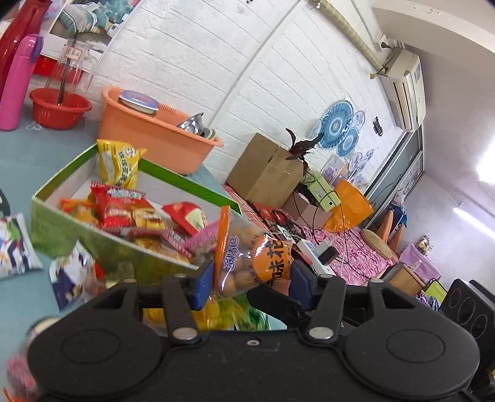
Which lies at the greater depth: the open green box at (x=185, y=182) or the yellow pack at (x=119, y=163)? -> I'd go with the open green box.
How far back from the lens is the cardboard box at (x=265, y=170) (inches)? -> Somewhere near 33.0 inches.
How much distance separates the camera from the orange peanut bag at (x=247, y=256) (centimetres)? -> About 14.1 centimetres.
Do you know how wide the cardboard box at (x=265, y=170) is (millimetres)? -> 273 millimetres, roughly.
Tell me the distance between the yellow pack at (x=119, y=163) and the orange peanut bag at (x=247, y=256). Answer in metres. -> The distance is about 0.249 metres.
